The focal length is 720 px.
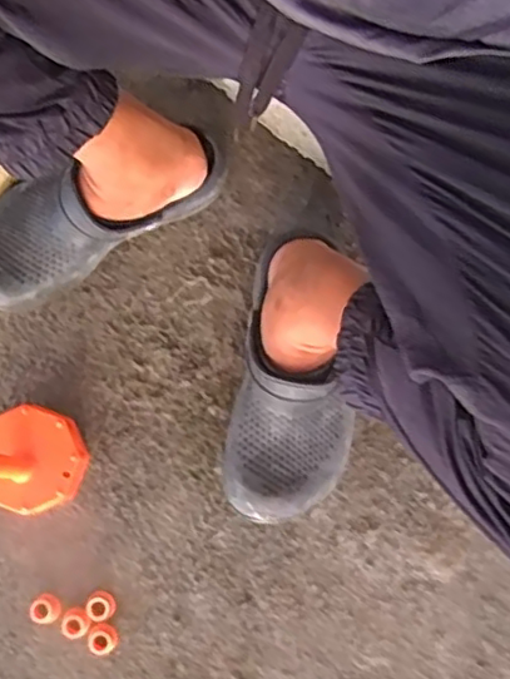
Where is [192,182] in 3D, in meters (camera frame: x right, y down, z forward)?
(-0.064, -0.158, 0.718)

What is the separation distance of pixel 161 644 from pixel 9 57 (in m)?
0.538

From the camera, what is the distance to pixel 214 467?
724 millimetres

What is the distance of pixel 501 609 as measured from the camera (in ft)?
2.385

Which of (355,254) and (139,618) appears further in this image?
(355,254)

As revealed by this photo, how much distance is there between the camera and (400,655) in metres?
0.710

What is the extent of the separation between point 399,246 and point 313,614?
1.450ft

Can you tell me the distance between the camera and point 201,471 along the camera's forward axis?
72.3 centimetres

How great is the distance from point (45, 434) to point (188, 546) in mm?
180

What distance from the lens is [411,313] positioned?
386 millimetres

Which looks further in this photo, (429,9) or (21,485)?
(21,485)

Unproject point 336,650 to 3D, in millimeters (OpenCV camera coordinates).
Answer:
(78, 303, 705)

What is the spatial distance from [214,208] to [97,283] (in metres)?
0.152

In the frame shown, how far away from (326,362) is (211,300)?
0.501 ft

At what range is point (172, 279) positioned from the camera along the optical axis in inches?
29.88

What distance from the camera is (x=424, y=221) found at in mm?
391

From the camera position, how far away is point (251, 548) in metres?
0.715

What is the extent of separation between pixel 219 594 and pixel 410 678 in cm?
19.9

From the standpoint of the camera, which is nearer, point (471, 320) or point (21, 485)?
point (471, 320)

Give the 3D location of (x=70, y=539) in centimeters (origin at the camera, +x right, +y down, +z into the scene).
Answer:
(-18.5, 20.1, 70.6)

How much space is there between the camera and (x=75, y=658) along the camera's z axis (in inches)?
26.71

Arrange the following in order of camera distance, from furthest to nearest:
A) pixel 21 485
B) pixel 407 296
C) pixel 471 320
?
pixel 21 485 → pixel 407 296 → pixel 471 320

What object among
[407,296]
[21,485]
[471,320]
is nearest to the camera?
[471,320]
